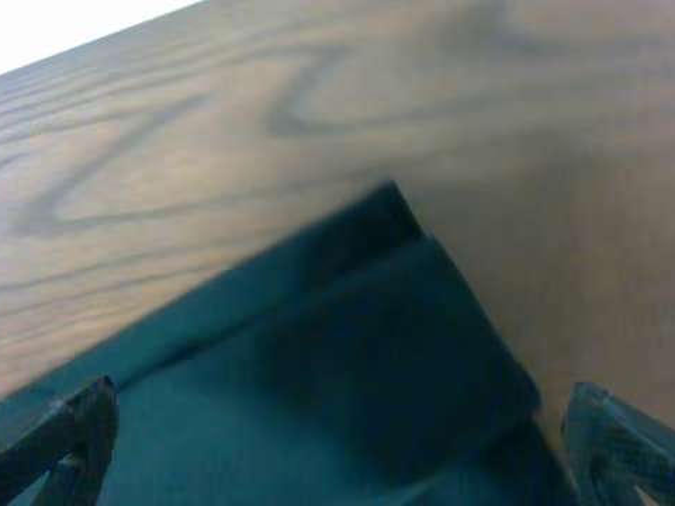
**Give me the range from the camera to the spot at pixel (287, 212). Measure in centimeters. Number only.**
19.4

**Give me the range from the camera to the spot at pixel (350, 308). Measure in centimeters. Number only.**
17.5

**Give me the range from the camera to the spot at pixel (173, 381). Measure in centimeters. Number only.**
18.4

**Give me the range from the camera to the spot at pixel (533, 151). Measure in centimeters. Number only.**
17.6

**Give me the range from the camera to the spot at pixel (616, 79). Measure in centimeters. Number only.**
17.6

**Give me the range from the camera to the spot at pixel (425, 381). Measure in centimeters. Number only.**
16.1

